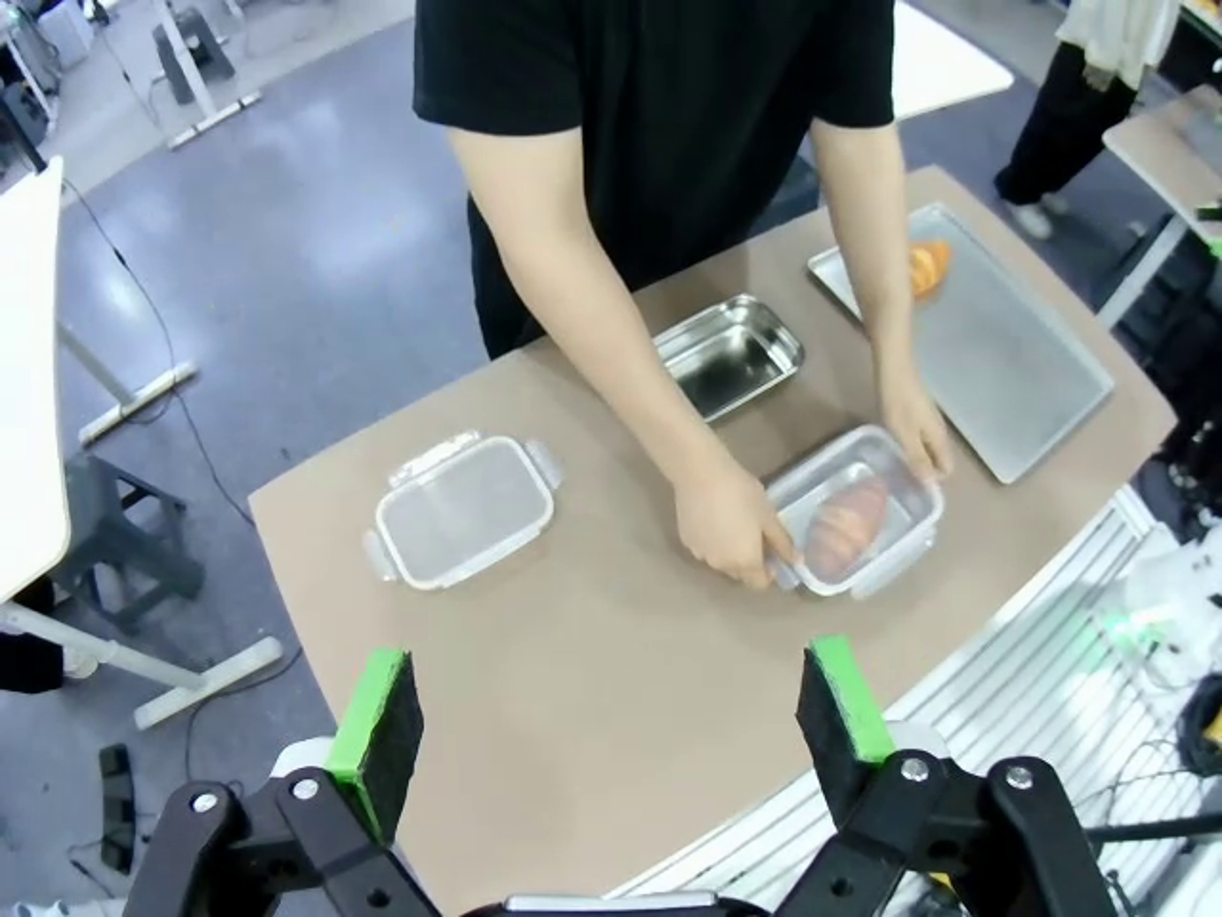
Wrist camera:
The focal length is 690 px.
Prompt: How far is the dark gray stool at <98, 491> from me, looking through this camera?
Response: 1315 mm

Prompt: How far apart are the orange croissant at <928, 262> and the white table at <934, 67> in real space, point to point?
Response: 712 mm

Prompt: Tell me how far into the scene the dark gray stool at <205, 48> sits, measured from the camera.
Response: 2713 mm

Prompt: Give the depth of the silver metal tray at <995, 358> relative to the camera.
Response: 859 mm

